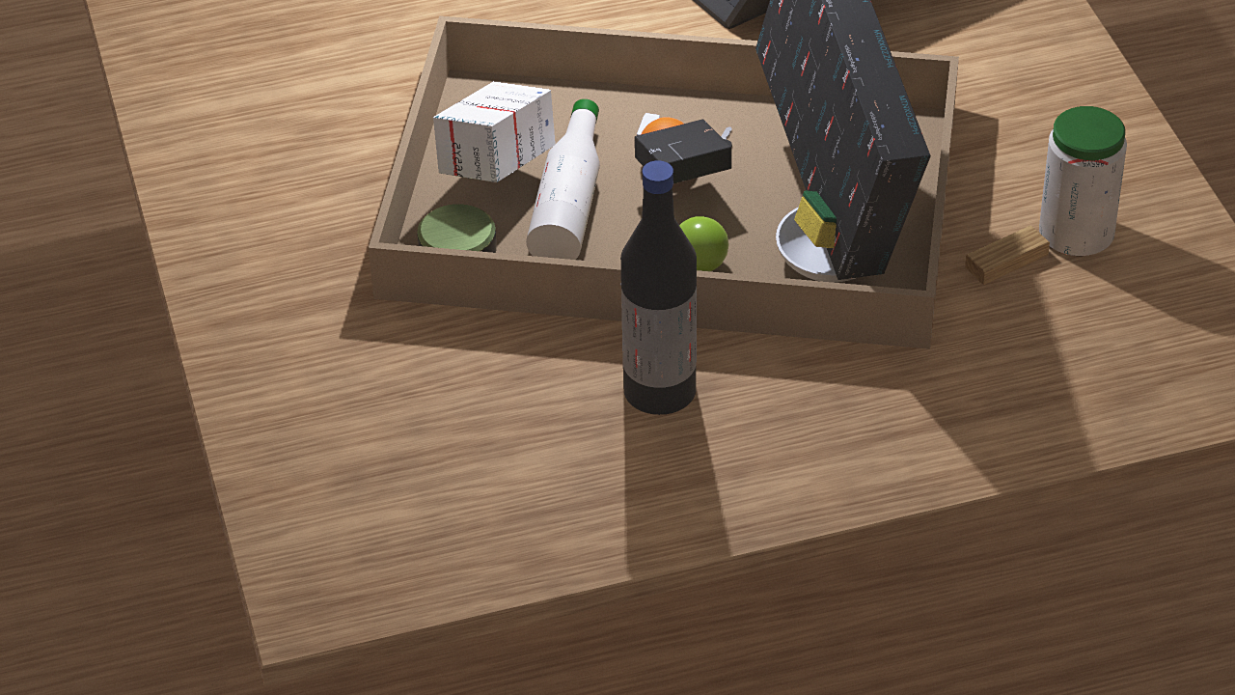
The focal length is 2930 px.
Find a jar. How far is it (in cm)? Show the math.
Location: (1083, 180)
Endpoints: (1075, 255), (1091, 107)
Span in the image = sqrt((1091 - 1075)^2 + (255 - 107)^2) = 149 px
True span ≈ 16.5 cm
Depth = focal length * true span / span in the image = 2930 * 16.5 / 149 = 324.5 cm
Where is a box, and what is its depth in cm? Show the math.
Location: (685, 150)
Endpoints: (640, 163), (725, 142)
Span in the image = sqrt((725 - 640)^2 + (163 - 142)^2) = 88 px
True span ≈ 9.6 cm
Depth = focal length * true span / span in the image = 2930 * 9.6 / 88 = 319.6 cm
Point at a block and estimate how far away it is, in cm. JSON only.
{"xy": [1006, 255], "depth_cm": 317.2}
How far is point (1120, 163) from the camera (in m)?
3.119
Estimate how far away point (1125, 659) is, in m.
3.756
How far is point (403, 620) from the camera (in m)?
2.845
